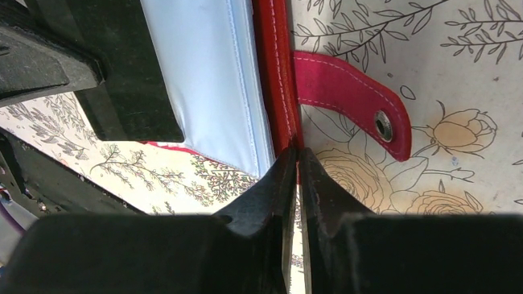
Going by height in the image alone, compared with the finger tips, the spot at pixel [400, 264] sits lower.
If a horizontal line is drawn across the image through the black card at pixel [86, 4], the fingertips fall below it.
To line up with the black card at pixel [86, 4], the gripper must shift left.
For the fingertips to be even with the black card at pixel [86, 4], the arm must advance 2.0 inches.
